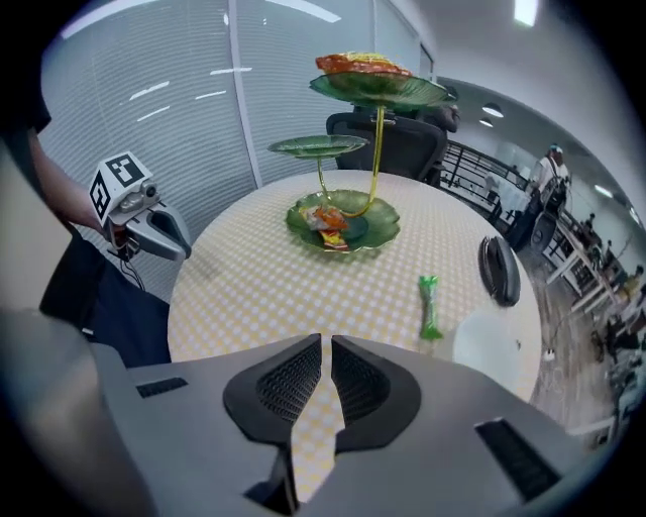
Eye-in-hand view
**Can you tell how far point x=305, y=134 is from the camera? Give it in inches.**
About 30 in

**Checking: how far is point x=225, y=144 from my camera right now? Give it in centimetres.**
About 52 cm

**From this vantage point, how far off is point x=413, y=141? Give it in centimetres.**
About 49 cm

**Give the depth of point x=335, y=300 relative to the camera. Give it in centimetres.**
About 24 cm

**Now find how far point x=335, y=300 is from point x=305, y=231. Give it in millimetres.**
About 151 mm

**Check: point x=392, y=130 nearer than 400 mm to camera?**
No

